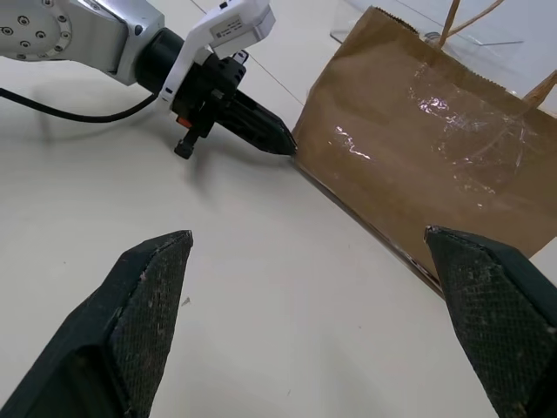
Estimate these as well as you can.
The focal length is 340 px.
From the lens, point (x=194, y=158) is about 287 millimeters away.
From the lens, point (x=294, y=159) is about 320 millimeters away.
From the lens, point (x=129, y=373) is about 63 millimeters away.
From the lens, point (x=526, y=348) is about 62 millimeters away.
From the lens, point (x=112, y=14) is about 227 millimeters away.
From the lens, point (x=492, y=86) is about 235 millimeters away.
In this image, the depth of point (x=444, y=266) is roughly 91 millimeters.
